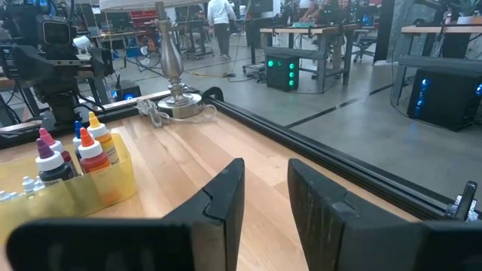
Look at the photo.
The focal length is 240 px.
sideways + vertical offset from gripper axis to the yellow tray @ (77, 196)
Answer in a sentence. The planar move that aligns the end effector with the yellow tray @ (77, 196) is 23.1 centimeters to the left and 13.8 centimeters down.
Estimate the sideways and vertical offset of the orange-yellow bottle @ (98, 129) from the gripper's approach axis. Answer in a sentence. To center the orange-yellow bottle @ (98, 129) on the tool axis, the gripper moves 21.4 centimeters to the left and 5.8 centimeters down.
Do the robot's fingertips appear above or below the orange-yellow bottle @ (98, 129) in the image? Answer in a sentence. In the image, the robot's fingertips are below the orange-yellow bottle @ (98, 129).
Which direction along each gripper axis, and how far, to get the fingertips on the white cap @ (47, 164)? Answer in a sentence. The fingertips will meet the white cap @ (47, 164) after a gripper-frame move of 25.8 centimeters to the left, 8.9 centimeters down and 18.1 centimeters forward.
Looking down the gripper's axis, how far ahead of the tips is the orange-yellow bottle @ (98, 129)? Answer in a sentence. Projected onto the approach axis, the distance from the fingertips to the orange-yellow bottle @ (98, 129) comes to 23.2 centimeters.
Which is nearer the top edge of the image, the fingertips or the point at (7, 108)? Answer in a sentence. The point at (7, 108) is nearer the top of the image than the fingertips.
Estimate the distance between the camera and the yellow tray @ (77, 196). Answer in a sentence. The distance between the lens and the yellow tray @ (77, 196) is 32.8 centimeters.
